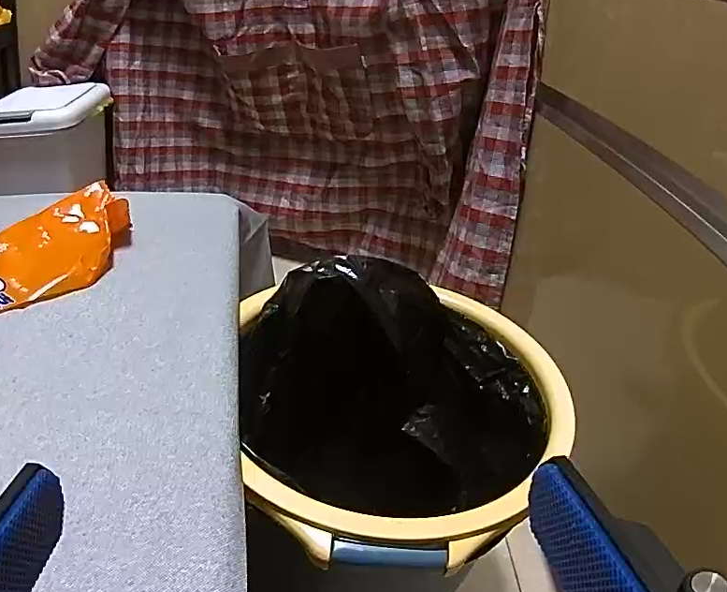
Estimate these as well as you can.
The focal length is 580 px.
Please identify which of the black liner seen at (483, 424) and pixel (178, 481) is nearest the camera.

Pixel (178, 481) sits closer.

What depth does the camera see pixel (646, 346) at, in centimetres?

About 44.0 centimetres.

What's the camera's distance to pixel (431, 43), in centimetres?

Pixel (431, 43) sits about 68.9 centimetres away.

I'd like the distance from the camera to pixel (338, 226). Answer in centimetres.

About 103.7 centimetres.

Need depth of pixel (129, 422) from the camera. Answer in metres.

About 0.302 metres.

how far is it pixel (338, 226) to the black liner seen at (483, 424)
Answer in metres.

About 0.620 metres.

